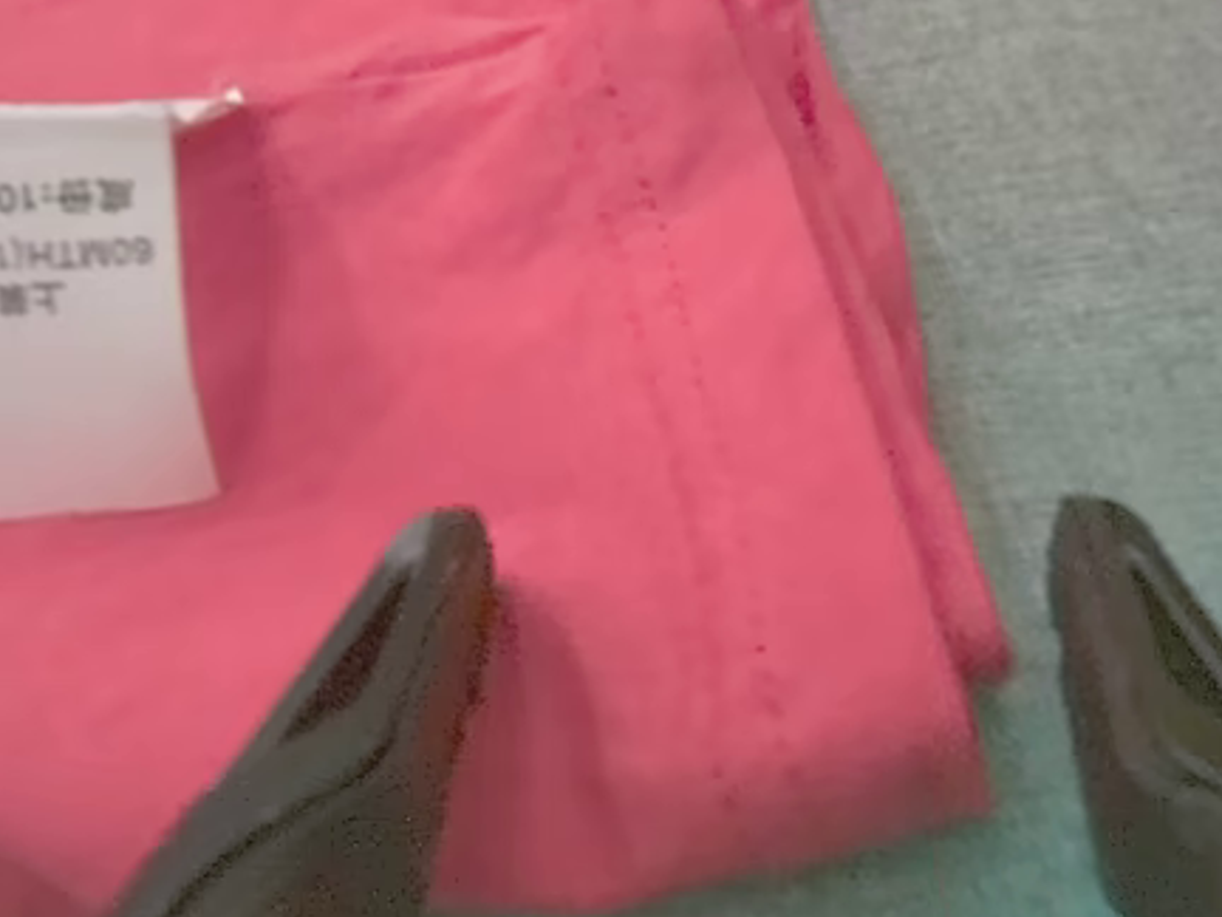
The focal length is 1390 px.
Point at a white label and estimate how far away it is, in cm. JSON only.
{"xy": [12, 193], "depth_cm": 11.0}
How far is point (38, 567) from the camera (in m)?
0.12
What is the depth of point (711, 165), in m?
0.13
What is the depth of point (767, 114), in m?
0.13
